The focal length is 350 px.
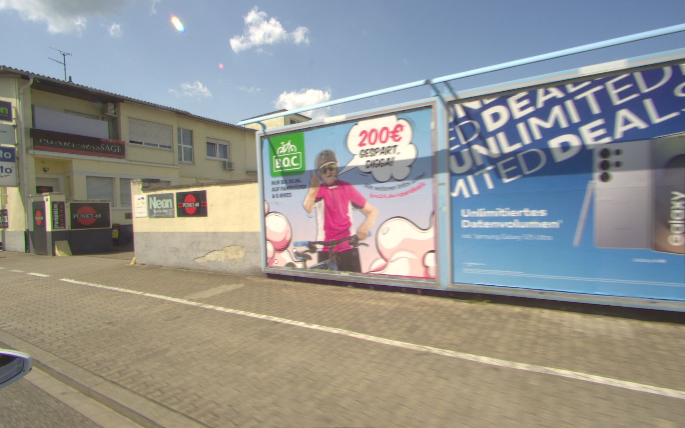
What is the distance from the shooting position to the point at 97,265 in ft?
33.3

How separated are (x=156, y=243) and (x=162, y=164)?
38.7 feet

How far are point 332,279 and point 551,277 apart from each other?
3.46 meters

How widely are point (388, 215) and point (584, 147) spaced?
280 centimetres

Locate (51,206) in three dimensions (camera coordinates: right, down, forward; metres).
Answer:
(-10.95, -0.50, 13.16)

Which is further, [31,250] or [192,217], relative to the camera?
[31,250]

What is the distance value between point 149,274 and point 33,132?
11.8 m

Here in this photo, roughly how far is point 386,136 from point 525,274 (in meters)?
2.87

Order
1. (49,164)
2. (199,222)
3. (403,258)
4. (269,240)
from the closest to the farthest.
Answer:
(403,258), (269,240), (199,222), (49,164)

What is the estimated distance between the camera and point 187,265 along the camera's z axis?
8.82 metres

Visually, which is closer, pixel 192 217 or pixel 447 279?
pixel 447 279

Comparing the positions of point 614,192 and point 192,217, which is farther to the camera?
point 192,217

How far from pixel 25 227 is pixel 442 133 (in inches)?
697

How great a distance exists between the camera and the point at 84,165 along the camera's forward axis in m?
16.5

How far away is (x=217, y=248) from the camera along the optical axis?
8216mm

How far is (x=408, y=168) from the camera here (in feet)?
18.3

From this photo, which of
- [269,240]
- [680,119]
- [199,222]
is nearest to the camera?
[680,119]

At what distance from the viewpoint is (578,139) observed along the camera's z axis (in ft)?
14.5

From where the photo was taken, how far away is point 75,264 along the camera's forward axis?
34.6 ft

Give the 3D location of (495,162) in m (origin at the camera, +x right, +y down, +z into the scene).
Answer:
(2.14, -0.78, 4.91)

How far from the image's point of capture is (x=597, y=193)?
4333 millimetres

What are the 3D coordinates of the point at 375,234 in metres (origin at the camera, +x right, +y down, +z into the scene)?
(0.56, 0.22, 5.98)

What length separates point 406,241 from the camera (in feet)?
18.6
